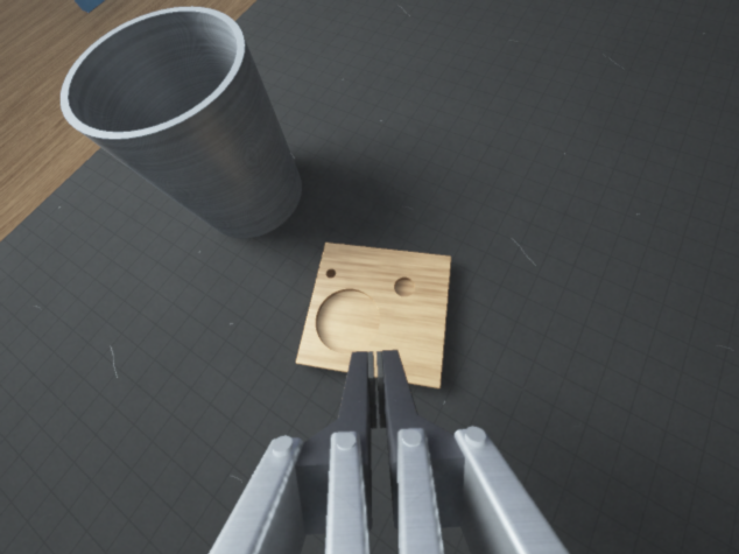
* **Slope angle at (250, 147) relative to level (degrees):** 87
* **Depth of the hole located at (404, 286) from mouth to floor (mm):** 5
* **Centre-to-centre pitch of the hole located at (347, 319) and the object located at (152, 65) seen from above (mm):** 140
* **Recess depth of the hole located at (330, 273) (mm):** 7
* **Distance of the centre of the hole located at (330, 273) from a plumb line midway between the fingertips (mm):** 76
